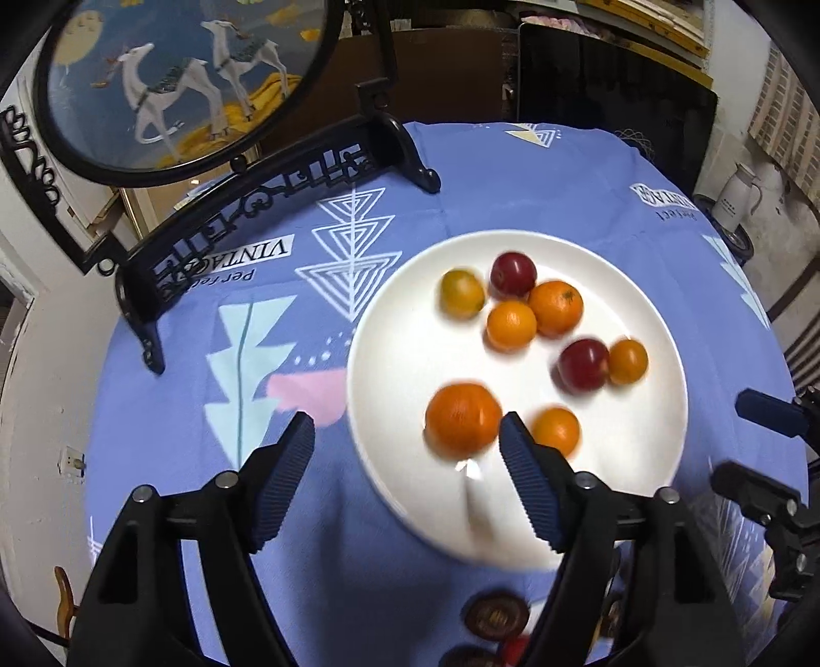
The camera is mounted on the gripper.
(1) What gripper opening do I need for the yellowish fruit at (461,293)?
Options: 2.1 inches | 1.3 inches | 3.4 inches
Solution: 1.3 inches
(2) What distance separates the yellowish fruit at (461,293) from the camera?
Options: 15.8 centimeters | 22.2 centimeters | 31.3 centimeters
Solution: 22.2 centimeters
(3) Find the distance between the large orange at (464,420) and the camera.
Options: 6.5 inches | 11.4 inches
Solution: 6.5 inches
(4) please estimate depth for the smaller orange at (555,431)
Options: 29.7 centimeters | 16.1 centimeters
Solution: 16.1 centimeters
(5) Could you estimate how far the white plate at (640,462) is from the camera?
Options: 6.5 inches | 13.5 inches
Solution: 6.5 inches
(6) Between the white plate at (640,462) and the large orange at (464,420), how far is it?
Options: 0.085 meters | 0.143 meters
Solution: 0.143 meters
